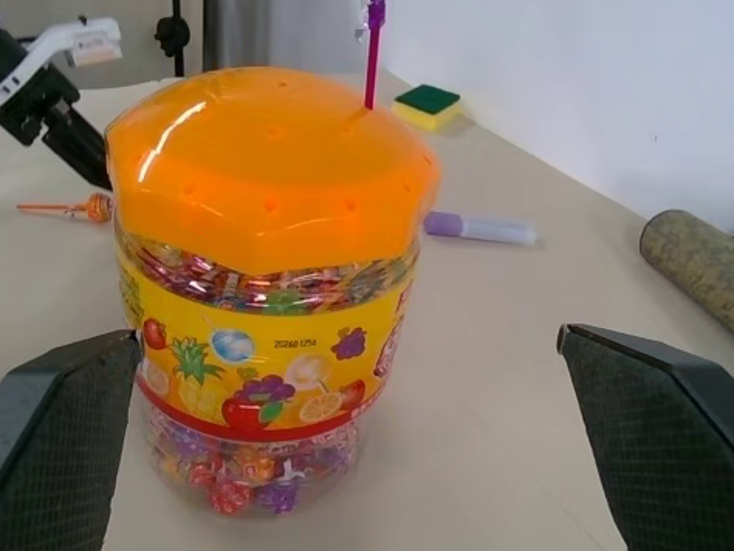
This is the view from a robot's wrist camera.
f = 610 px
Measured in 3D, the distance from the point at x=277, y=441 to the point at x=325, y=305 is 3.2 inches.
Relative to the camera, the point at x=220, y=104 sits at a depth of 10.1 inches.
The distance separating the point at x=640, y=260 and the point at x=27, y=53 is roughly 22.5 inches.
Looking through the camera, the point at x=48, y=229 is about 19.8 inches away.
